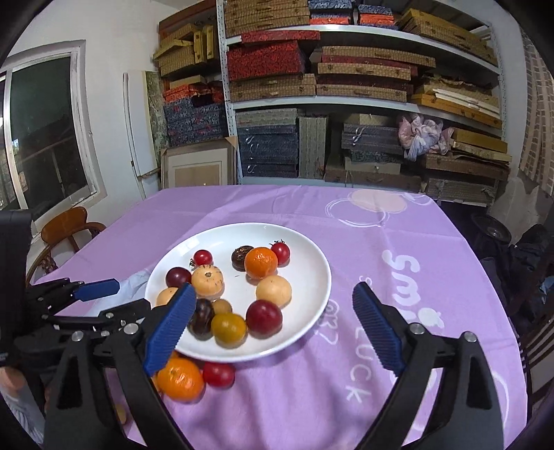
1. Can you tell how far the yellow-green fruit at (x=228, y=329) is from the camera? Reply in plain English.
In camera coordinates, the yellow-green fruit at (x=228, y=329) has a depth of 199 millimetres.
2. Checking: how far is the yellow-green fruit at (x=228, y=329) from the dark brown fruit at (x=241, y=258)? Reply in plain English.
A straight line from the yellow-green fruit at (x=228, y=329) to the dark brown fruit at (x=241, y=258) would be 129 millimetres long.
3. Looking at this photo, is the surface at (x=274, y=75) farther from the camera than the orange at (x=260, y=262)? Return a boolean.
True
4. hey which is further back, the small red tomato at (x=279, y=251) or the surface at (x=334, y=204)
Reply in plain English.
Looking at the small red tomato at (x=279, y=251) and the surface at (x=334, y=204), the one further back is the surface at (x=334, y=204).
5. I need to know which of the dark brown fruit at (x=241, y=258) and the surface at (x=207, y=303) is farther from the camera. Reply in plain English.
Of the dark brown fruit at (x=241, y=258) and the surface at (x=207, y=303), the one farther from the camera is the dark brown fruit at (x=241, y=258).
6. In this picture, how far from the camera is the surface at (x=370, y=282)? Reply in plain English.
From where the picture was taken, the surface at (x=370, y=282) is about 285 millimetres away.
